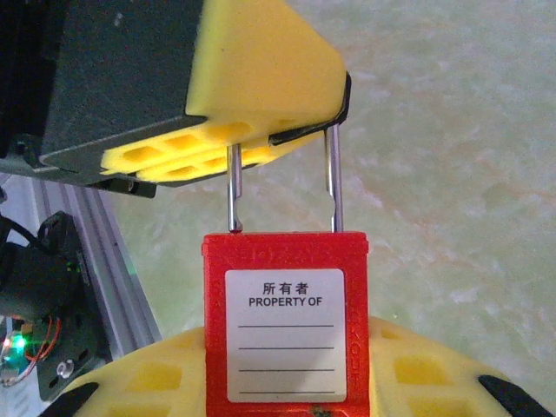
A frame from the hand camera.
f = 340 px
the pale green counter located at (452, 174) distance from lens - 22.3 centimetres
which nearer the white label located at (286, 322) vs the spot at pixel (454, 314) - The white label located at (286, 322)
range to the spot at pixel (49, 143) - 7.1 centimetres
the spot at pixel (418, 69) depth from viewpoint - 27.2 centimetres
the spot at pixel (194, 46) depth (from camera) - 6.6 centimetres
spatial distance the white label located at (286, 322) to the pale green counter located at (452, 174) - 18.9 centimetres
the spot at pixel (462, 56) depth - 25.9 centimetres
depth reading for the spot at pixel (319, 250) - 8.1 centimetres
